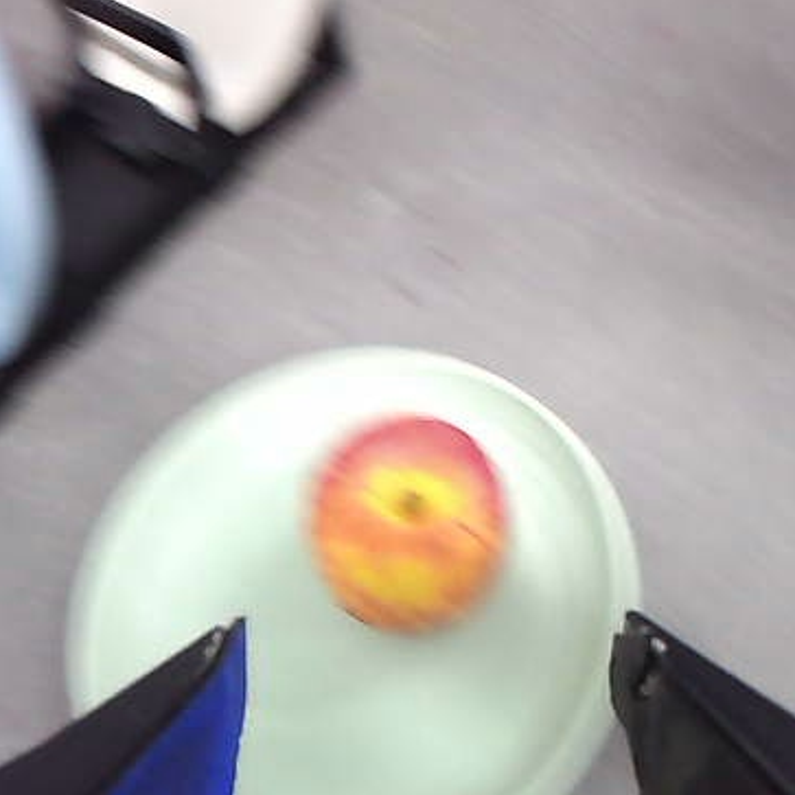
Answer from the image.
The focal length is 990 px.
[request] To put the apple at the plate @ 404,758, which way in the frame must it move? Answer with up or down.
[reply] down
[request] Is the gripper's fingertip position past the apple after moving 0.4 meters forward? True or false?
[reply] True.
